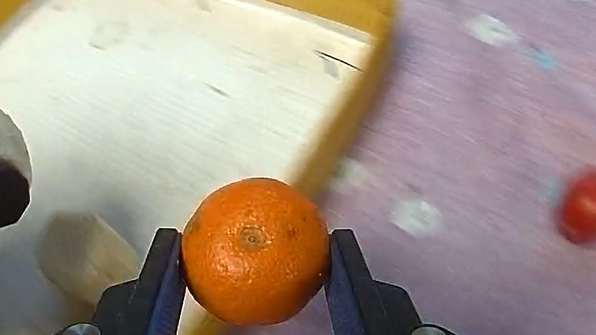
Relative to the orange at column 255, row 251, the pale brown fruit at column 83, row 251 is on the left in the image.
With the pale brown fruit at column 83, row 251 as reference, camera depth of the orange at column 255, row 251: closer.
